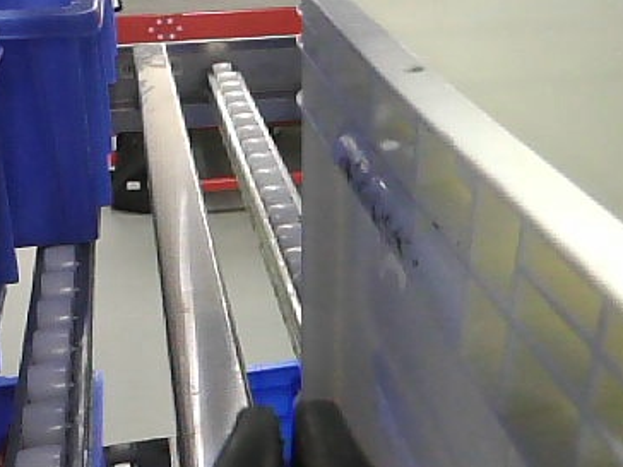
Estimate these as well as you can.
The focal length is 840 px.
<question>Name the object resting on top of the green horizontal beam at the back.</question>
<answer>The beam at the back is red, not green, and nothing clearly rests on it.</answer>
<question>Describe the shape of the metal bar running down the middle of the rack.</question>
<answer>Long, straight and narrow</answer>
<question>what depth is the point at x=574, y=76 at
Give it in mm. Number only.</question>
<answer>369</answer>
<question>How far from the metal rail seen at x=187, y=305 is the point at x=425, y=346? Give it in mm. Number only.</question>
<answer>295</answer>
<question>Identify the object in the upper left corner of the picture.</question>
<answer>It is a blue plastic bin.</answer>
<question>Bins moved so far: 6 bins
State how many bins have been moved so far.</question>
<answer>6 bins</answer>
